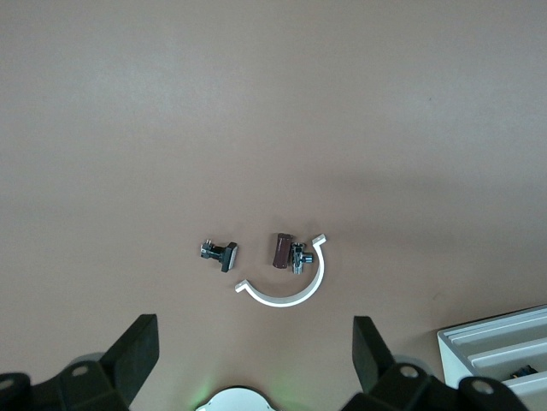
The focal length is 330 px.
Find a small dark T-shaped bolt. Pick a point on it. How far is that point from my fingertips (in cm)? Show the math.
Where the fingertips would meet: at (255, 334), depth ≈ 16.4 cm
Small dark T-shaped bolt: at (220, 254), depth ≈ 61.4 cm
Ahead = object depth − fingertip depth = 61.4 − 16.4 = 45.0 cm
Right of the fingertips ≈ -9.4 cm
Down from the fingertips ≈ 2.2 cm
Straight-line distance = √(ahead² + right² + down²) = √(45.0² + (-9.4)² + 2.2²) = 46.0 cm
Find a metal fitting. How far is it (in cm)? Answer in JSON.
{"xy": [298, 257], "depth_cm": 61.8}
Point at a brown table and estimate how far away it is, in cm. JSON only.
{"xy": [257, 111], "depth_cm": 57.6}
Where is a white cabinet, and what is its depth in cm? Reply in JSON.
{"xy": [499, 342], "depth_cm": 65.5}
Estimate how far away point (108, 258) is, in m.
0.634
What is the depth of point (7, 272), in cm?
63.6
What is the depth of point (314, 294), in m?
0.661
